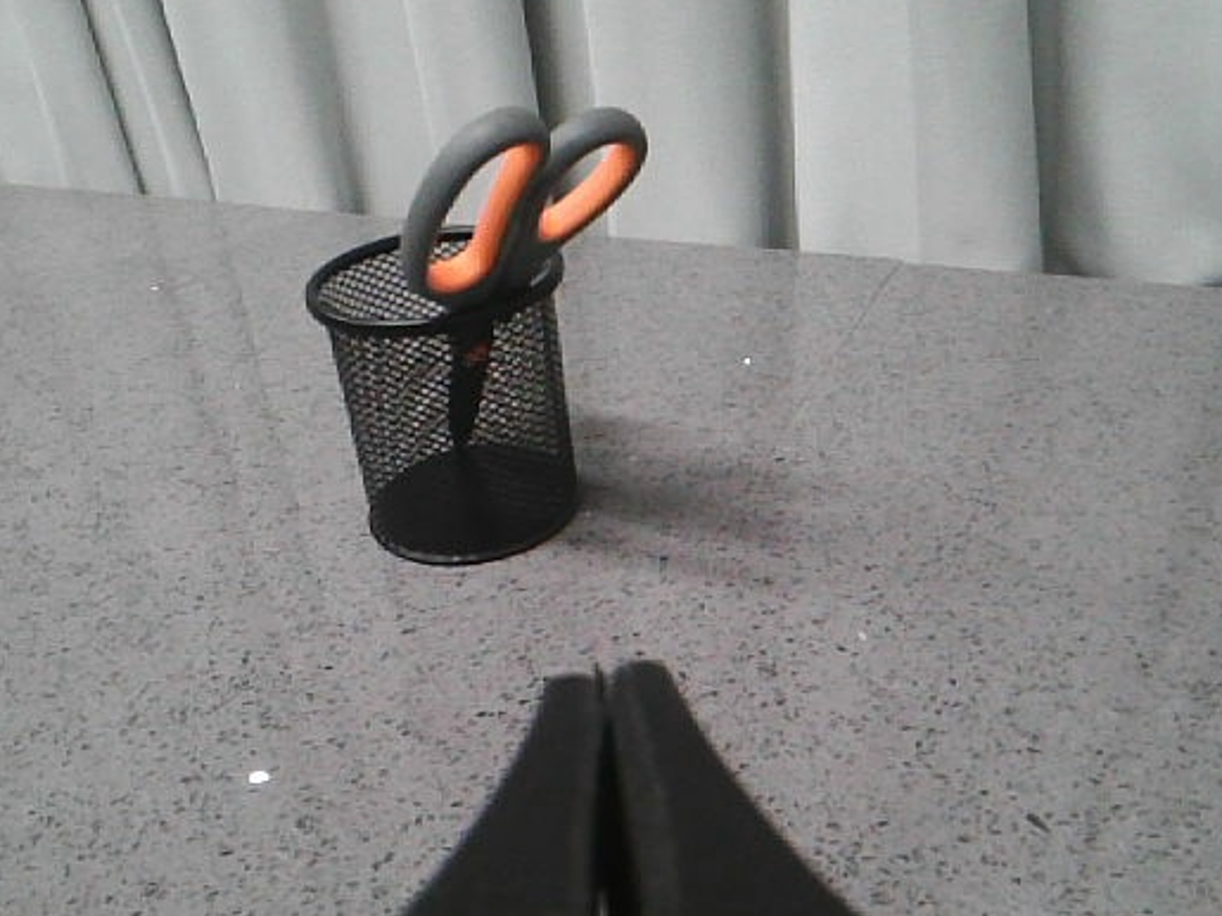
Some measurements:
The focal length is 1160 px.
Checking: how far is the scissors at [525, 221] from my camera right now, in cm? approximately 34 cm
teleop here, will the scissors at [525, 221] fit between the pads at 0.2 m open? yep
